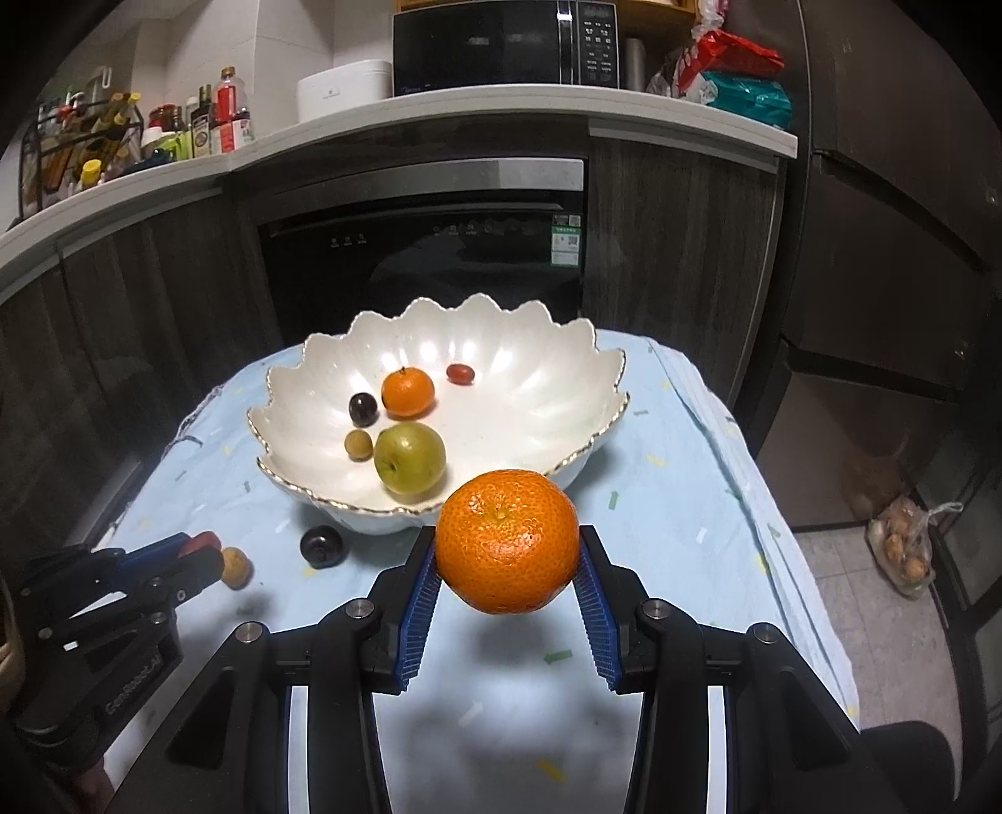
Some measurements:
If this photo were converted to a disparity image with closer points shown lighter, which would be darker, the red cherry tomato seen at column 461, row 374 or the large orange seen at column 506, row 532? -> the red cherry tomato
Switching sharp focus from the red cherry tomato seen at column 461, row 374 to the large orange seen at column 506, row 532, should the focus distance move nearer or farther? -> nearer
